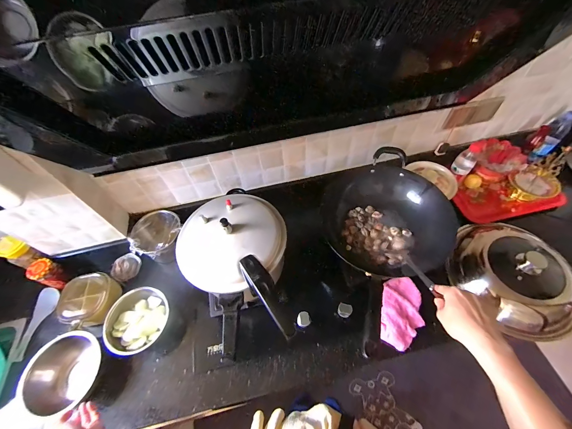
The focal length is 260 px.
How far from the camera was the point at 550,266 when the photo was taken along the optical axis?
688 millimetres

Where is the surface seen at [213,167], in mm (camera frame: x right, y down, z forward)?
(-225, -147, 796)

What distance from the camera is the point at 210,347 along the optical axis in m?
0.714

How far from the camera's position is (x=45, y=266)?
77.7cm

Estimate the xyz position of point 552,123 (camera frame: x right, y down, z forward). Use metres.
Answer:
(0.997, -0.342, 0.954)

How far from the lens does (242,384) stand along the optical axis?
2.183 ft

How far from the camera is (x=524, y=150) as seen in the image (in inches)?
35.58

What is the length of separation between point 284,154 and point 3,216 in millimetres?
743

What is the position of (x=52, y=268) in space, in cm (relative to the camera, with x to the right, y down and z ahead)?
(-72.4, 16.8, 79.2)

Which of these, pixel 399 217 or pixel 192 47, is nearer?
pixel 192 47

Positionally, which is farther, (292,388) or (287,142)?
(287,142)

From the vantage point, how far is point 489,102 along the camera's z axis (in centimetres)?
81.0

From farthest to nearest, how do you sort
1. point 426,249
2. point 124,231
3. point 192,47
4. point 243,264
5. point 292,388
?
point 124,231
point 426,249
point 292,388
point 243,264
point 192,47

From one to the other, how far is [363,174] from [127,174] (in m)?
0.733

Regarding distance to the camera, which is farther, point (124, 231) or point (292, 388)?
point (124, 231)

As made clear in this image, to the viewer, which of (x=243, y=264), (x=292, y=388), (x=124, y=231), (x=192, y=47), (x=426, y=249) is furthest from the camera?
(x=124, y=231)

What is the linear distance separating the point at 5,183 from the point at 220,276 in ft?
1.651

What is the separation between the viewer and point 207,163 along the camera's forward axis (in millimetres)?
781

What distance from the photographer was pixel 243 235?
59.9 cm

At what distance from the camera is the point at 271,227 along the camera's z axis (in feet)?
2.020

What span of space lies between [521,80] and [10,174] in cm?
140.4

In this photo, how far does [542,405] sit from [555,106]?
1095 millimetres

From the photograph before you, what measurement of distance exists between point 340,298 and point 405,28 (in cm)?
65.8
